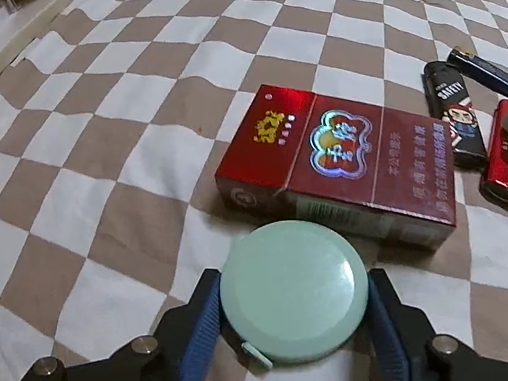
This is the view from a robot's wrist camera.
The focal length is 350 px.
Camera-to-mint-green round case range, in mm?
106 mm
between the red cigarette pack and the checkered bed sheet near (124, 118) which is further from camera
the checkered bed sheet
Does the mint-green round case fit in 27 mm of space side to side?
nope
